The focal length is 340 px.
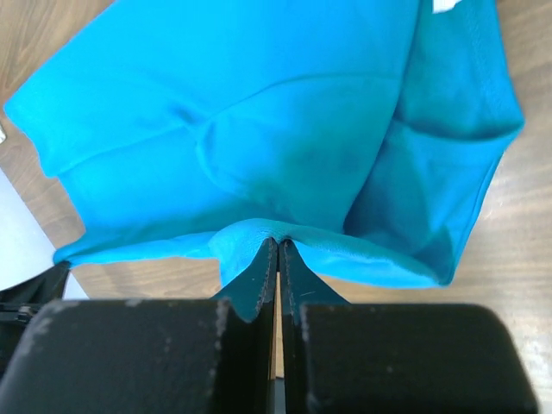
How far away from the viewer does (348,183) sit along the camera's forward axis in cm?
26.0

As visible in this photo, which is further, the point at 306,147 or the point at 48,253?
the point at 48,253

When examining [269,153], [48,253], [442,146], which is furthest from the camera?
[48,253]

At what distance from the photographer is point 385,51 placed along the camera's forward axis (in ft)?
0.683

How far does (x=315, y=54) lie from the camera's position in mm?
231

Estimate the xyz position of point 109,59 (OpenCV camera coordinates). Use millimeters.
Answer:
(-184, -147, 354)

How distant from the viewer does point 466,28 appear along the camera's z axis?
18.4 centimetres

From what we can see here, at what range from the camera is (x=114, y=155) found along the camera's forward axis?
0.433 meters

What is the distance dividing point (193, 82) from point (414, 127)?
19.5 centimetres

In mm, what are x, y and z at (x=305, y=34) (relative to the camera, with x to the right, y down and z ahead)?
(16, -112, 229)

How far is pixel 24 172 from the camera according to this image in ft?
2.071

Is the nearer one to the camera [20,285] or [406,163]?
[406,163]

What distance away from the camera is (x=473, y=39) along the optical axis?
18.4 centimetres

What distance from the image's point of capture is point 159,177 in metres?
0.398

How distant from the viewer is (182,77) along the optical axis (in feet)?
1.007

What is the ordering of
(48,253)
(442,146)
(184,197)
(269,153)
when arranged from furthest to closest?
(48,253)
(184,197)
(269,153)
(442,146)

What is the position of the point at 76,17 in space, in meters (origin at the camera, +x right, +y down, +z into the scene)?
(-0.236, -0.206, 0.380)

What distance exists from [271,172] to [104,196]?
1.043 ft

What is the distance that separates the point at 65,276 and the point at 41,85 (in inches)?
10.63

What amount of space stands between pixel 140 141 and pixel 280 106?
0.207 metres

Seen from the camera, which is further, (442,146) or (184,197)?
(184,197)

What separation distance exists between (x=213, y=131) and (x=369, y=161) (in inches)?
5.89

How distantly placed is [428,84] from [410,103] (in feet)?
0.050
